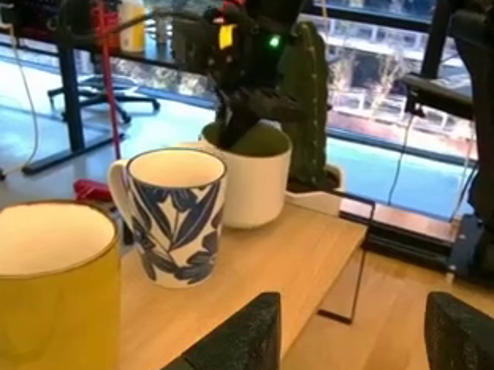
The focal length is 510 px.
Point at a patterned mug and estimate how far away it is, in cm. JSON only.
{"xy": [167, 184], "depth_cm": 46.3}
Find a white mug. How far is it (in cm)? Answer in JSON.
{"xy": [258, 166], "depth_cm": 53.7}
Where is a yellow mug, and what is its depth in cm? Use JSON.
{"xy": [34, 253], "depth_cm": 31.5}
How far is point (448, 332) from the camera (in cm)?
9.0
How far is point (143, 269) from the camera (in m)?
0.492
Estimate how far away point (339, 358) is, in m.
0.625
